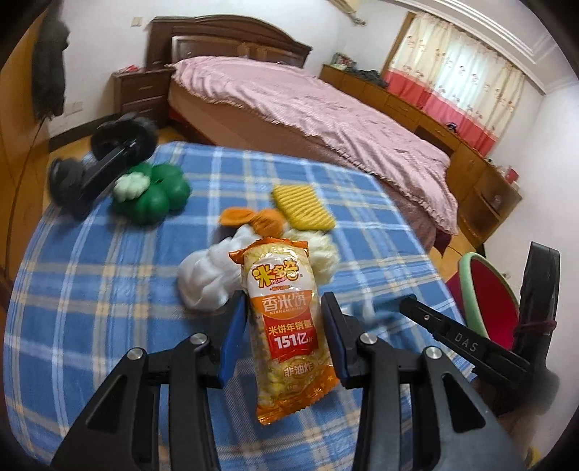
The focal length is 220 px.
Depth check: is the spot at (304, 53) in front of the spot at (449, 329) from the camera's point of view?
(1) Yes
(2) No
2
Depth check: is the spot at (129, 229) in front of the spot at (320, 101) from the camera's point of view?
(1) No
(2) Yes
2
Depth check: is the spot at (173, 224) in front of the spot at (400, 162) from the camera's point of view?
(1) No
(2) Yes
2
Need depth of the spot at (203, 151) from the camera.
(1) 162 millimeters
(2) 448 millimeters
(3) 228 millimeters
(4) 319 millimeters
4
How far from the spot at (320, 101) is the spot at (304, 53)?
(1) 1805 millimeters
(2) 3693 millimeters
1
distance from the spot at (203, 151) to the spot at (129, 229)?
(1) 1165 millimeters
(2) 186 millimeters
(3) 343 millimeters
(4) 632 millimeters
2
